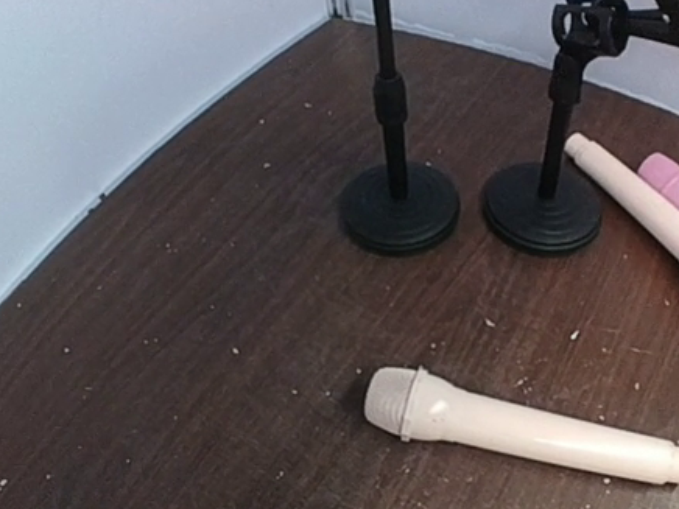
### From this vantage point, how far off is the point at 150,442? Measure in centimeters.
About 38.1 cm.

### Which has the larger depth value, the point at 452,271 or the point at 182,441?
The point at 452,271.

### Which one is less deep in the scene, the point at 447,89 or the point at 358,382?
The point at 358,382.

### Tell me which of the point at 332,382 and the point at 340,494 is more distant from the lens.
The point at 332,382.

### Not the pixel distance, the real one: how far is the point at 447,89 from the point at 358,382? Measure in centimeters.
About 39.1 cm.

